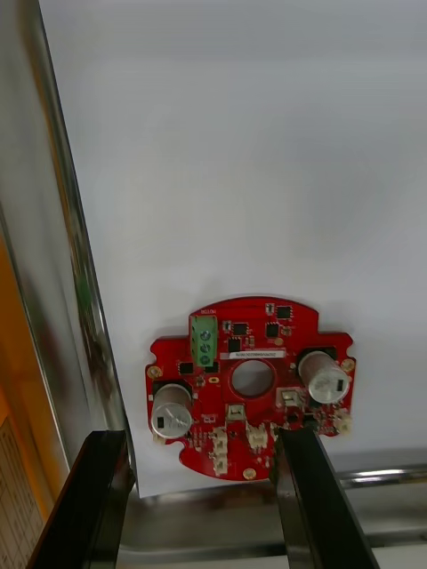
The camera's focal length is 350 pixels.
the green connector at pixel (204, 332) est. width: 0.010 m.
